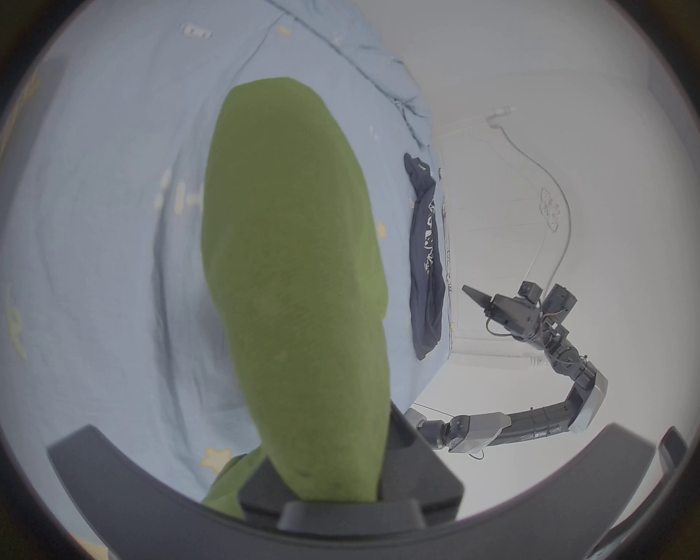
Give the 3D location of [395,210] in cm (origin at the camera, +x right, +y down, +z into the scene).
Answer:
(10.9, -16.6, 42.9)

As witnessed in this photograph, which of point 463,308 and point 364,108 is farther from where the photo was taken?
point 463,308

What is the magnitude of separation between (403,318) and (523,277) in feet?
2.326

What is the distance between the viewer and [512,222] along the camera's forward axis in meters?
0.700

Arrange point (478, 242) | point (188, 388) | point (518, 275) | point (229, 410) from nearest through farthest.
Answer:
point (188, 388) → point (229, 410) → point (518, 275) → point (478, 242)

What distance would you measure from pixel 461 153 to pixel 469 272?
704 mm

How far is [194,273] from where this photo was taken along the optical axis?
12.7cm

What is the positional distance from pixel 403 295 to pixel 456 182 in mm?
864

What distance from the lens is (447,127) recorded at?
3.015ft

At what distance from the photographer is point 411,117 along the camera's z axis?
0.587m

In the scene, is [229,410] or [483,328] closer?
[229,410]

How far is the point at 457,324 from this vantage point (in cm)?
84.5

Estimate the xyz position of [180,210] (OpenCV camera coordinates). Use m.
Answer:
(-0.137, -0.056, 0.115)

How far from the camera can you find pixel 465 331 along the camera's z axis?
0.815m

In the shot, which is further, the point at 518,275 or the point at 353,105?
the point at 518,275

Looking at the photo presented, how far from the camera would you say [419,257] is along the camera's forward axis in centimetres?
52.6

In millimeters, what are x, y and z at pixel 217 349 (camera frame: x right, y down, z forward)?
(-115, 60, 138)

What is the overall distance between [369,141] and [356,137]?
0.051 metres

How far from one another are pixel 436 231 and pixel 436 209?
0.820ft

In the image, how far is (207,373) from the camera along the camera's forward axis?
0.417 ft

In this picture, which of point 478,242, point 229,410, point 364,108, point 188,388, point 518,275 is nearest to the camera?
point 188,388

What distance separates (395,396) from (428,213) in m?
0.529

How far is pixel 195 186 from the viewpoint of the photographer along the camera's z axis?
12.3 cm
